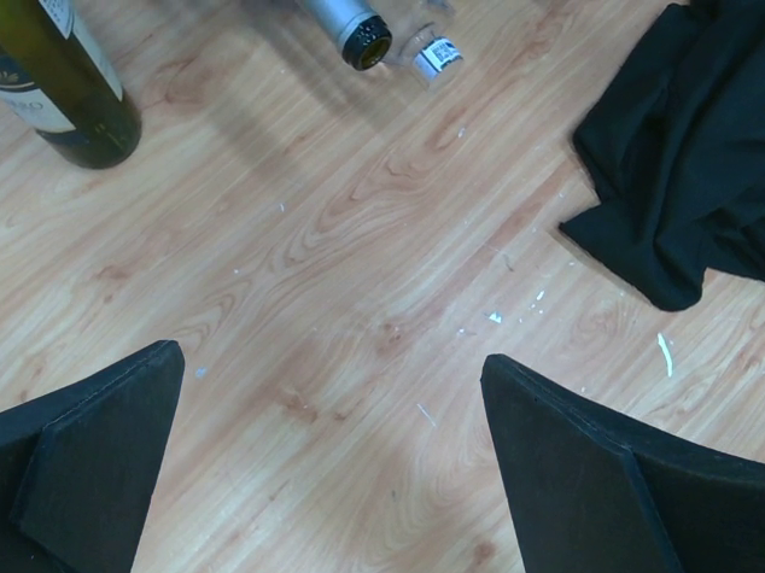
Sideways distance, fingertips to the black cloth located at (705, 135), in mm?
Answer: right by 262 mm
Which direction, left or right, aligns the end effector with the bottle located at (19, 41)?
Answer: left
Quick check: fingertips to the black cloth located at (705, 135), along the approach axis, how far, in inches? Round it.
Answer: 10 in
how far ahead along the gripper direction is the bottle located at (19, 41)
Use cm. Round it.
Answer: 21 cm
